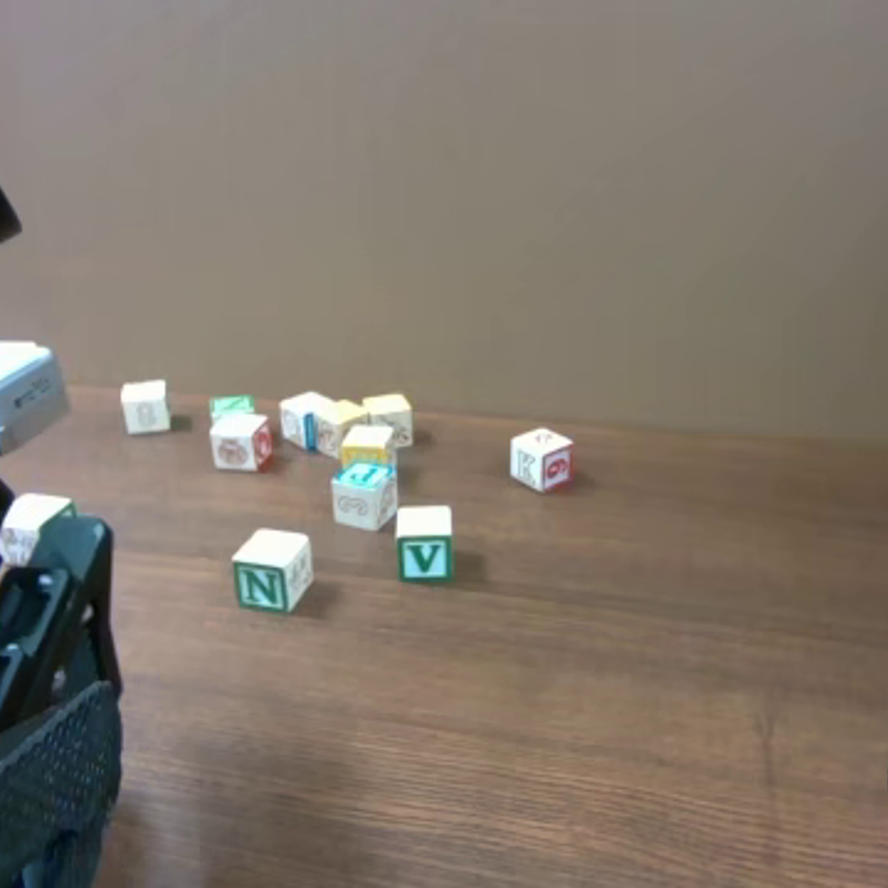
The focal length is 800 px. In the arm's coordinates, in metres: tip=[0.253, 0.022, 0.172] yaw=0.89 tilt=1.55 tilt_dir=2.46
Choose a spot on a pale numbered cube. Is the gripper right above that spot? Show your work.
Pale numbered cube: pixel (363, 489)
Spot straight below the gripper: below the image
Error right in the image: about -0.086 m
Error up in the image: about 0.349 m
Image right, in the arm's axes = (cos(yaw), sin(yaw)) = (cos(0.89), sin(0.89)) = (0.629, 0.777)
Image up, in the arm's axes = (-sin(yaw), cos(yaw)) = (-0.777, 0.629)
Move = error right * image right + error up * image up = -0.086 * (0.629, 0.777) + 0.349 * (-0.777, 0.629) = (-0.325, 0.153) m
Goal = tip + move = (0.253, 0.022) + (-0.325, 0.153) = (-0.072, 0.175) m
Distance to move = sqrt((-0.325)^2 + 0.153^2) = 0.359 m
Lined up (within 0.02 m)? 0.359 >= 0.02, so no
